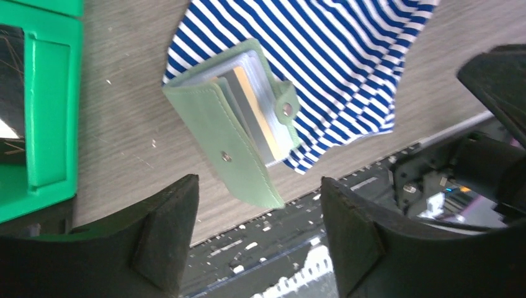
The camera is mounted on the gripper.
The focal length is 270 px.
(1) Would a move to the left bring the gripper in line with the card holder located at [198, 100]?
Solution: Yes
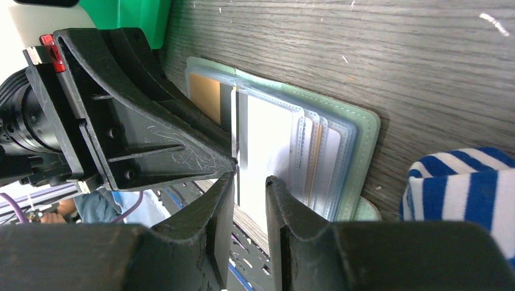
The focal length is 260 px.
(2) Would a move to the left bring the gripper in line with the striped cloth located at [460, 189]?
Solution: No
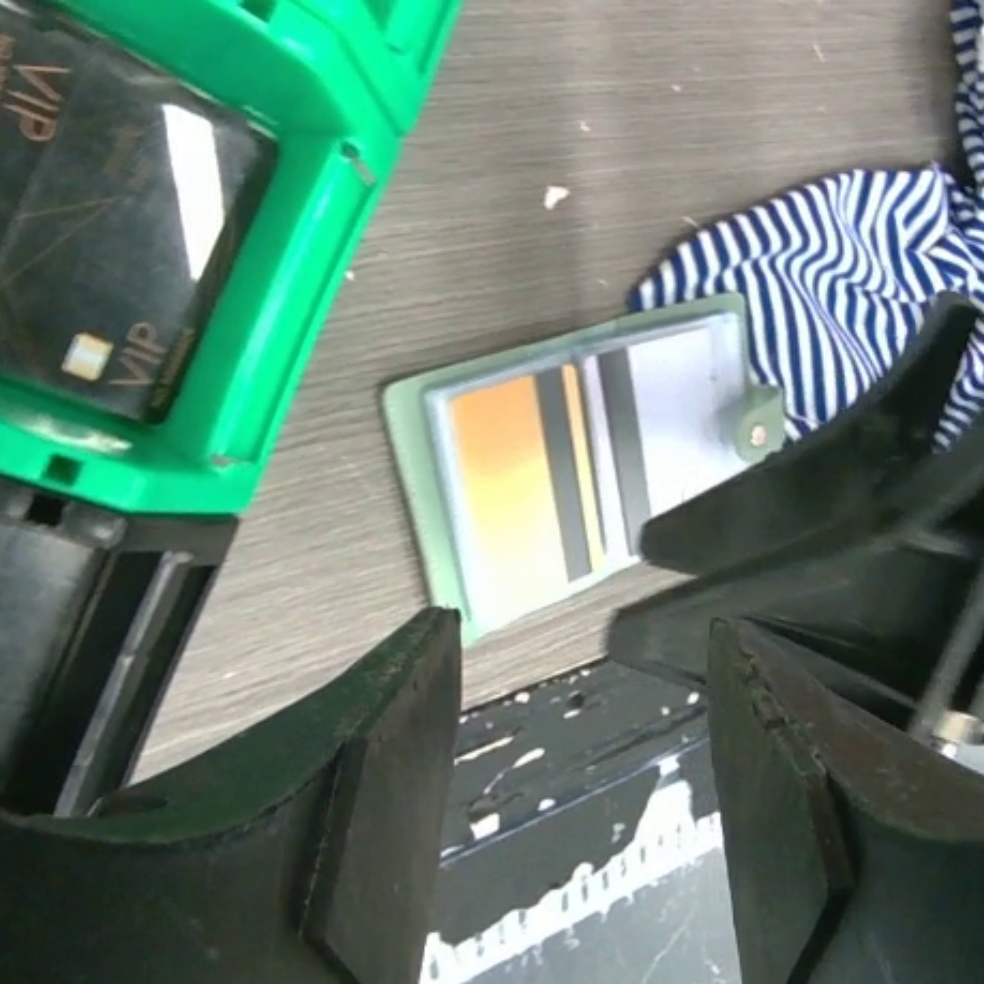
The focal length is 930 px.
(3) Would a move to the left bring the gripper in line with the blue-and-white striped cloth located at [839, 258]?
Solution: No
